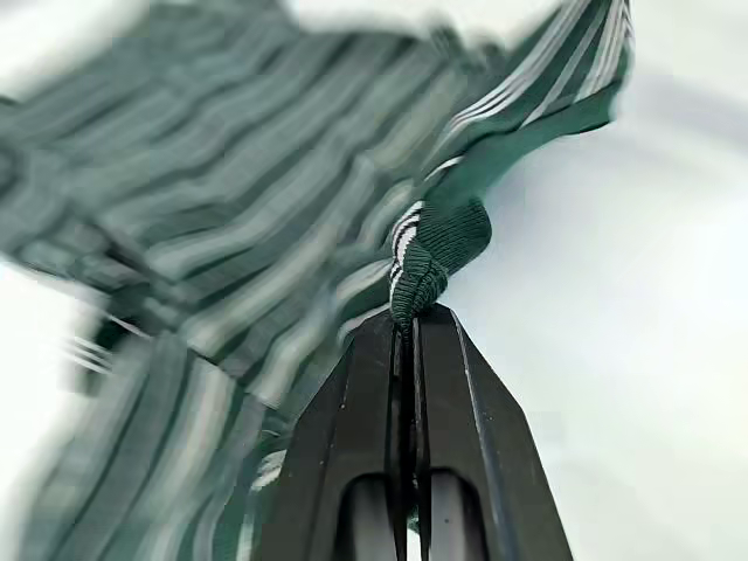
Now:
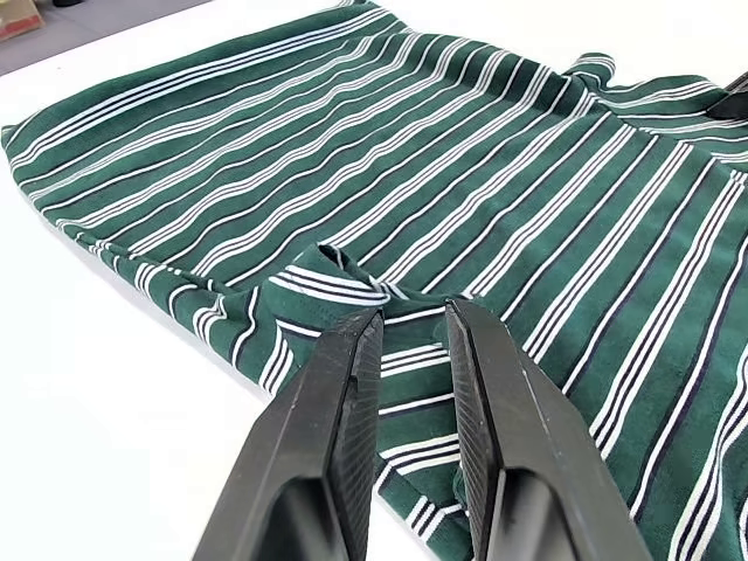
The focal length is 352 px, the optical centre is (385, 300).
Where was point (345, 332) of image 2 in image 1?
on the gripper
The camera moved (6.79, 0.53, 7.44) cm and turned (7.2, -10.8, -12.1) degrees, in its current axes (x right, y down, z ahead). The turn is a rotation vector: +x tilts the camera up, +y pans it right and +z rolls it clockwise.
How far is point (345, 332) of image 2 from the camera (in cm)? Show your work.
Same point in image 1: it moves with the camera, so can't triangulate
Estimated depth: about 7.9 cm
